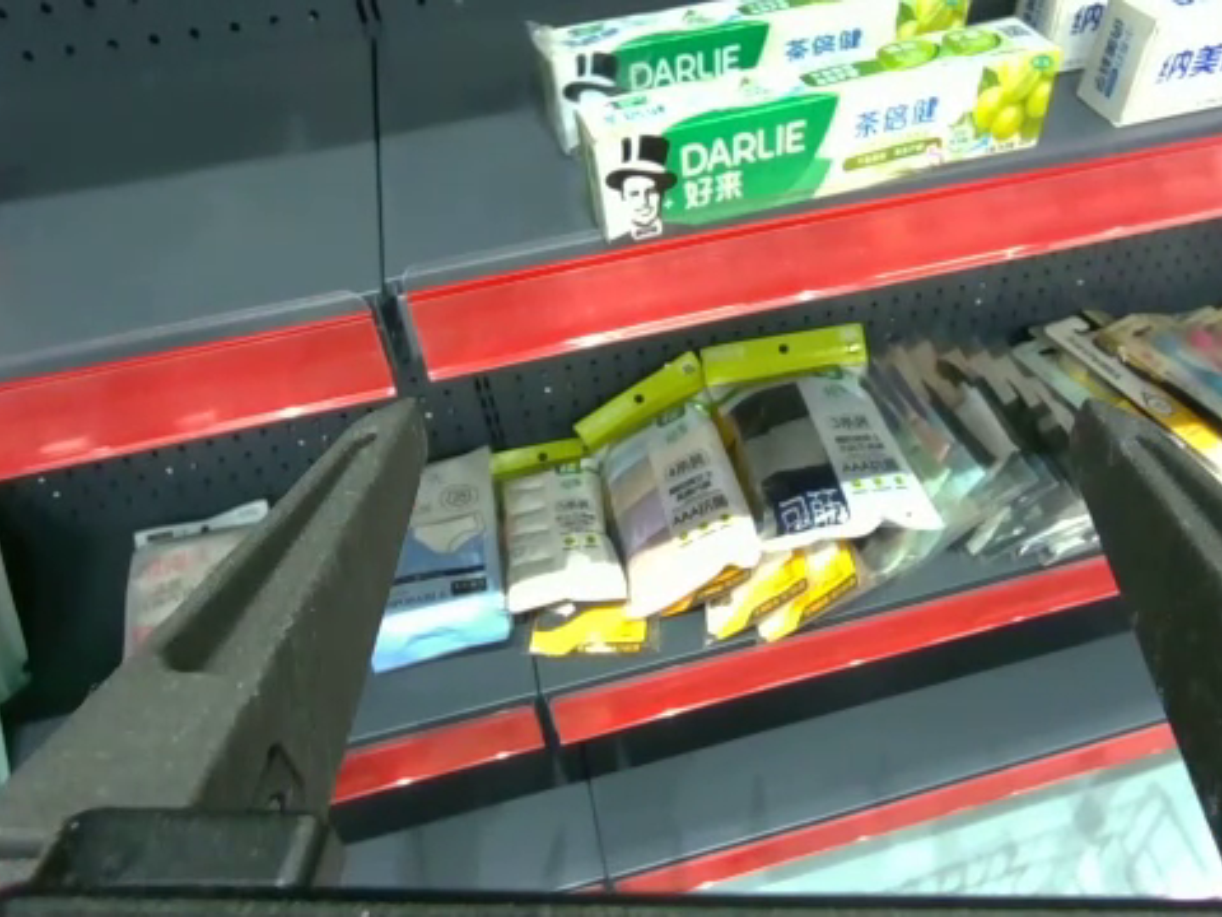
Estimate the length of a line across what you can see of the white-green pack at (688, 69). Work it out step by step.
Actual span ≈ 18.3 cm
Edges: (545, 89), (890, 42)
Span in the image = sqrt((890 - 545)^2 + (89 - 42)^2) = 348 px
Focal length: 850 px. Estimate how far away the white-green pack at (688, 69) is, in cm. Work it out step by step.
Distance from the camera = focal length * actual span / span in the image = 850 * 18.3 / 348 = 44.7 cm
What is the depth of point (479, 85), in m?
0.50
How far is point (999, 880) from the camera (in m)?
1.06
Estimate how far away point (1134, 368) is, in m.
0.84
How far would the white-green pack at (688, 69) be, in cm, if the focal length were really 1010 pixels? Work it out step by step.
Distance from the camera = focal length * actual span / span in the image = 1010 * 18.3 / 348 = 53.1 cm
